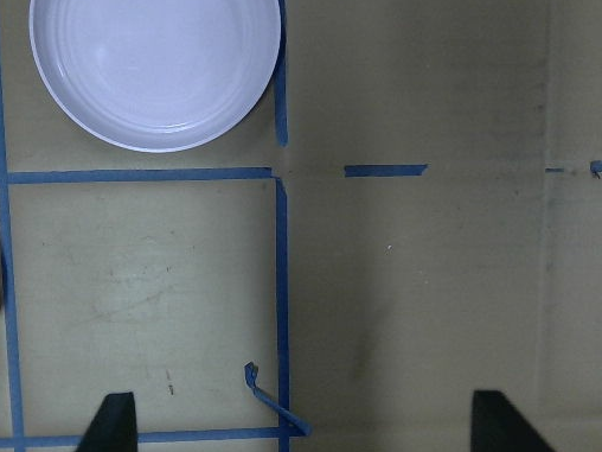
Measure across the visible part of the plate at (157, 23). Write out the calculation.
Physical span ≈ 20.1 cm
Edge pixels: (30, 32), (280, 32)
Apparent span = 280 - 30 = 250 px
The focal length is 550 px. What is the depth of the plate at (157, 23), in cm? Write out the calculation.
Distance from the camera = focal length * physical span / apparent span = 550 * 20.1 / 250 = 44.2 cm
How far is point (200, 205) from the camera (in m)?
0.481
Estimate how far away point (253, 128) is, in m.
0.475
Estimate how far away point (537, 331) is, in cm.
50.7
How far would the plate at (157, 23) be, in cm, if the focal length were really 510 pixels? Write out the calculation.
Distance from the camera = focal length * physical span / apparent span = 510 * 20.1 / 250 = 41.0 cm
